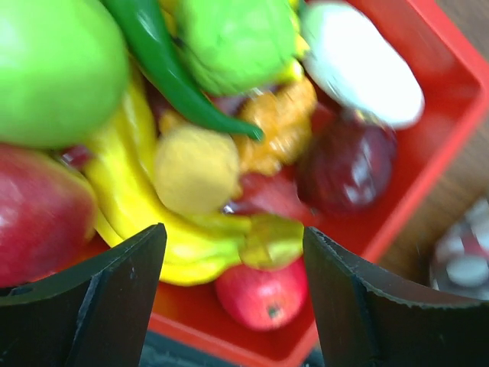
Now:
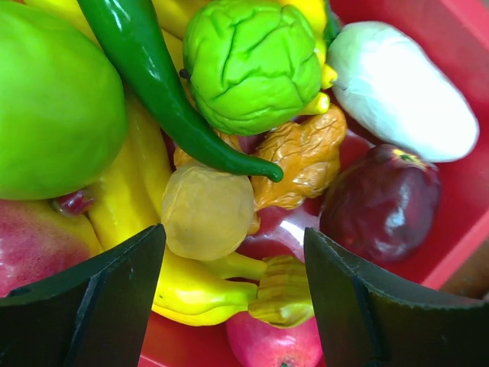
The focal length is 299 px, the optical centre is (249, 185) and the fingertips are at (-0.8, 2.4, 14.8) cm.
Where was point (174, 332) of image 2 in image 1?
[169, 295]
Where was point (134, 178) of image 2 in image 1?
[126, 138]
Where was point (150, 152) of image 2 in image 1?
[137, 117]
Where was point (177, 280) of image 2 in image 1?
[171, 235]
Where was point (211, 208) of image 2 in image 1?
[202, 162]
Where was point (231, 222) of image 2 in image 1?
[220, 174]
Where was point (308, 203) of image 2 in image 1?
[284, 170]
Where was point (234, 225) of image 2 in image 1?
[224, 178]
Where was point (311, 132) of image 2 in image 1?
[286, 101]
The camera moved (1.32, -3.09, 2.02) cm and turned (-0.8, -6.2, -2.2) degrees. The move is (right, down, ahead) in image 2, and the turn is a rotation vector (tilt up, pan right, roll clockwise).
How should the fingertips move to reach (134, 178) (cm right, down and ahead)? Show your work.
Match in image 1: (126, 138)
Lens distortion: small
Corrected for the turn = (126, 138) rotated by (0.8, 6.2, 2.2) degrees = (164, 132)
Disparity in y = 132 - 178 = -46 px
Pixels from centre = 132 - 185 = -53 px
Depth = (focal length * move down - pixels from centre * move ahead) / disparity = (299 * (-3.09) - (-53) * 2.02) / (-46) = (-923.91 - (-107.06)) / (-46) = -816.85 / (-46) = 17.8 cm
Right of the camera = (x - centre x) * depth / focal length = (134 - 249) * 17.8 / 299 = -6.8 cm
Down from the camera = (y - centre y) * depth / focal length = (178 - 185) * 17.8 / 299 = -0.4 cm
Offset = (right, down, depth) - fingertips = (-6.8, -0.4, 17.8) - (-0.8, 2.4, 14.8) = (-6.0, -2.8, 3.0) cm
If I closed now, would that point be between the fingertips? no
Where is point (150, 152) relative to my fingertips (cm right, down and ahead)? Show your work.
Match in image 1: (137, 117)
Lens distortion: small
Corrected for the turn = (137, 117) rotated by (0.8, 6.2, 2.2) degrees = (175, 111)
Disparity in y = 111 - 152 = -41 px
Pixels from centre = 111 - 185 = -74 px
Depth = (focal length * move down - pixels from centre * move ahead) / disparity = (299 * (-3.09) - (-74) * 2.02) / (-41) = (-923.91 - (-149.48)) / (-41) = -774.43 / (-41) = 18.9 cm
Right of the camera = (x - centre x) * depth / focal length = (150 - 249) * 18.9 / 299 = -6.3 cm
Down from the camera = (y - centre y) * depth / focal length = (152 - 185) * 18.9 / 299 = -2.1 cm
Offset = (right, down, depth) - fingertips = (-6.3, -2.1, 18.9) - (-0.8, 2.4, 14.8) = (-5.5, -4.5, 4.1) cm
If I closed now, would that point be between the fingertips? no
